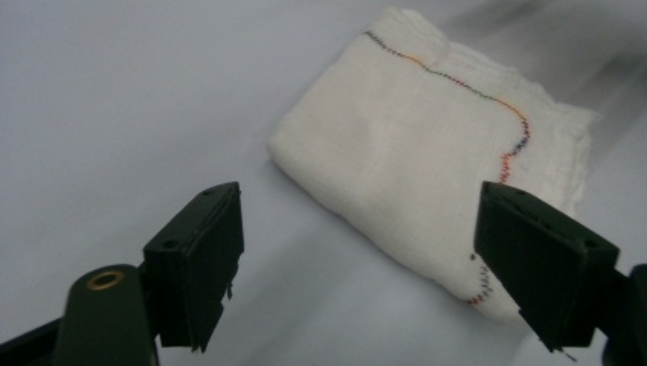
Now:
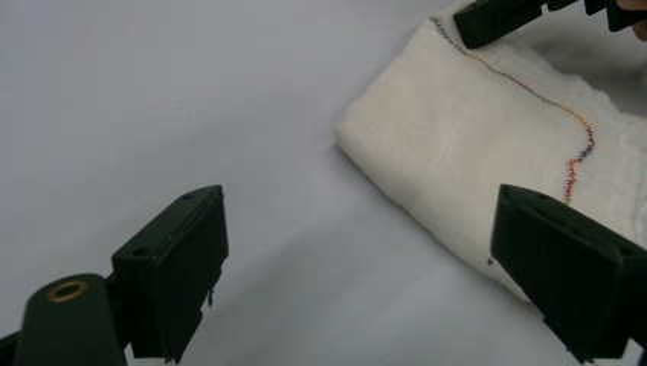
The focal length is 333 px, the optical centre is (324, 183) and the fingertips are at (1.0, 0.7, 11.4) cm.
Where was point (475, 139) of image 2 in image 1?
[409, 142]
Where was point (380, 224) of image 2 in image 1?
[319, 234]
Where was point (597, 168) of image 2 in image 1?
[530, 160]
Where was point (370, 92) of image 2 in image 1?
[303, 103]
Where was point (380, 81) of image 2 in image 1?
[314, 90]
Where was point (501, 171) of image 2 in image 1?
[434, 172]
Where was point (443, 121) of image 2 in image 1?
[375, 127]
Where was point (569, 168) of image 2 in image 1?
[503, 162]
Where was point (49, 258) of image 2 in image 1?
out of view
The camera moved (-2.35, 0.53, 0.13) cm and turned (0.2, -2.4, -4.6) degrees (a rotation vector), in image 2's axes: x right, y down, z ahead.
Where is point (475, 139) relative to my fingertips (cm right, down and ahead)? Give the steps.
Same point in image 1: (409, 142)
Lens distortion: small
Corrected for the turn = (409, 142) rotated by (-0.2, 2.4, 4.6) degrees = (427, 150)
Parallax in x = 427 - 475 = -48 px
Pixels from centre = 427 - 324 = 103 px
Depth = (focal length * move right - pixels from centre * move ahead) / parallax = (333 * (-2.35) - 103 * 0.13) / (-48) = (-782.55 - 13.39) / (-48) = -795.94 / (-48) = 16.6 cm
Right of the camera = (x - centre x) * depth / focal length = (475 - 324) * 16.6 / 333 = 7.5 cm
Down from the camera = (y - centre y) * depth / focal length = (139 - 183) * 16.6 / 333 = -2.2 cm
From the fingertips = (right, down, depth) - fingertips = (7.5, -2.2, 16.6) - (1.0, 0.7, 11.4) = (6.5, -2.9, 5.2) cm
If I closed now, would that point be between the fingertips? no
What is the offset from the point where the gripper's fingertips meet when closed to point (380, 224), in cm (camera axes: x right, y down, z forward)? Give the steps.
Same point in image 1: (319, 234)
Lens distortion: small
Corrected for the turn = (319, 234) rotated by (-0.2, 2.4, 4.6) degrees = (329, 235)
Parallax in x = 329 - 380 = -51 px
Pixels from centre = 329 - 324 = 5 px
Depth = (focal length * move right - pixels from centre * move ahead) / parallax = (333 * (-2.35) - 5 * 0.13) / (-51) = (-782.55 - 0.65) / (-51) = -783.2 / (-51) = 15.4 cm
Right of the camera = (x - centre x) * depth / focal length = (380 - 324) * 15.4 / 333 = 2.6 cm
Down from the camera = (y - centre y) * depth / focal length = (224 - 183) * 15.4 / 333 = 1.9 cm
From the fingertips = (right, down, depth) - fingertips = (2.6, 1.9, 15.4) - (1.0, 0.7, 11.4) = (1.6, 1.2, 4.0) cm
If I closed now, would that point be between the fingertips? no
